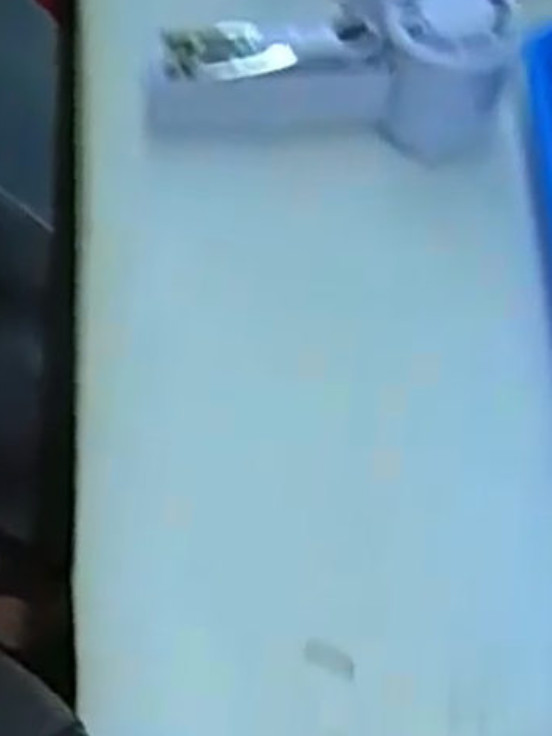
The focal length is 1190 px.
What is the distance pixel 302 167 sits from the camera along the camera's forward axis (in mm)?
517

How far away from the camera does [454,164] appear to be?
20.53 inches

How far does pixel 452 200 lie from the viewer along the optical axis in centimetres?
52.3

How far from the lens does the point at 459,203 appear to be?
523 millimetres

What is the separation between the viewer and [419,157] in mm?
521

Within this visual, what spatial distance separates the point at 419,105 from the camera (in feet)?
1.67

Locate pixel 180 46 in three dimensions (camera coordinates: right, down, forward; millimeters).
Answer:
(-39, -130, 491)

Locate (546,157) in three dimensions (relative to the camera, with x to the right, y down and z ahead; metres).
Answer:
(0.115, -0.089, 0.518)

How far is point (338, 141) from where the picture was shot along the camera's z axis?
51.7 cm

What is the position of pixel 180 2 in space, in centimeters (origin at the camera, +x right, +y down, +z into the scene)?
(-5.3, -19.9, 66.2)

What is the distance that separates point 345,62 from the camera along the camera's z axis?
496 mm

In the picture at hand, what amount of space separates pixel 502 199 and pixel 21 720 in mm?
341

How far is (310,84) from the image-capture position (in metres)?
0.49
